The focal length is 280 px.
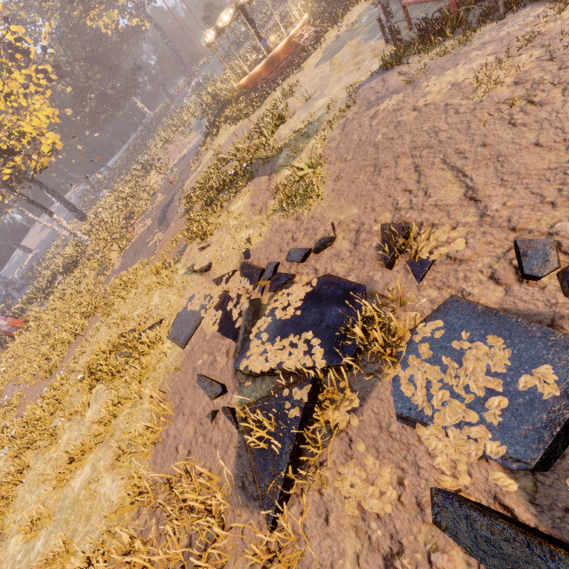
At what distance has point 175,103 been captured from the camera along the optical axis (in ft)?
208

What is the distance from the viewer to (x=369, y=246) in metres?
5.47

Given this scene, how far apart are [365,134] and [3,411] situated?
59.1ft

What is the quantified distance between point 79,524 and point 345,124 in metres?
12.1

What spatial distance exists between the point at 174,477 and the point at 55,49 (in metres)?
70.8

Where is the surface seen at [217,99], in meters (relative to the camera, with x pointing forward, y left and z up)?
(32.31, 7.62, 21.05)

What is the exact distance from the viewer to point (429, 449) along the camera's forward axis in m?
3.07

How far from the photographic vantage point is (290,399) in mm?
4020

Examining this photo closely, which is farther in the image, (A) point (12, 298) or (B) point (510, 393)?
(A) point (12, 298)

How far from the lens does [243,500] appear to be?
407 cm

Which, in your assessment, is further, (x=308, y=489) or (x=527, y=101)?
(x=527, y=101)

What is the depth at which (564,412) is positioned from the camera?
99.3 inches

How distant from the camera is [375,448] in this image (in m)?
3.43

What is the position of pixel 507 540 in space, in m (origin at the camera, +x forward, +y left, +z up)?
(2.33, -1.83, -2.10)

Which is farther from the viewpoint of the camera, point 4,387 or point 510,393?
point 4,387

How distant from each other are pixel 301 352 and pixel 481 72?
6.78 metres

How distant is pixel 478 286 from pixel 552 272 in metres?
0.74

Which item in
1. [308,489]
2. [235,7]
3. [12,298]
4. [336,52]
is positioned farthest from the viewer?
[12,298]

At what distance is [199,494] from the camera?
458cm

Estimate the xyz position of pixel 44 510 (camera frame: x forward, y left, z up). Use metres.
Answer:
(6.65, 5.62, -5.29)

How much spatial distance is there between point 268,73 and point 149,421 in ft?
83.9

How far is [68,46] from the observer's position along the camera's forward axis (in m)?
48.0

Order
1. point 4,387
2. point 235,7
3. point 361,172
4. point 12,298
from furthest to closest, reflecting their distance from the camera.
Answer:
point 12,298 → point 235,7 → point 4,387 → point 361,172
